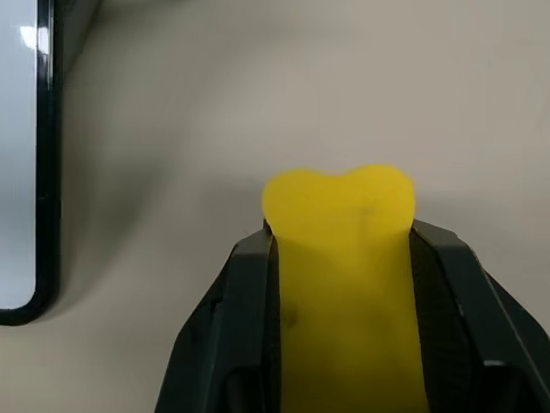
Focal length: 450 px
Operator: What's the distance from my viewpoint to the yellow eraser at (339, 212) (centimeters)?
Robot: 9.5 centimeters.
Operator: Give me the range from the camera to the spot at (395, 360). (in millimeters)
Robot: 83 millimeters.
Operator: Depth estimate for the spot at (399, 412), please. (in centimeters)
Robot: 8.0 centimeters.
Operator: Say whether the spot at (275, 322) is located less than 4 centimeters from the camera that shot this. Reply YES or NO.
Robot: NO.
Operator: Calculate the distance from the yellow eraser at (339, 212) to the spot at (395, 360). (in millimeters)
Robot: 31 millimeters.
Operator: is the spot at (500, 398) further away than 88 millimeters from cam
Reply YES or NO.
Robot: NO.
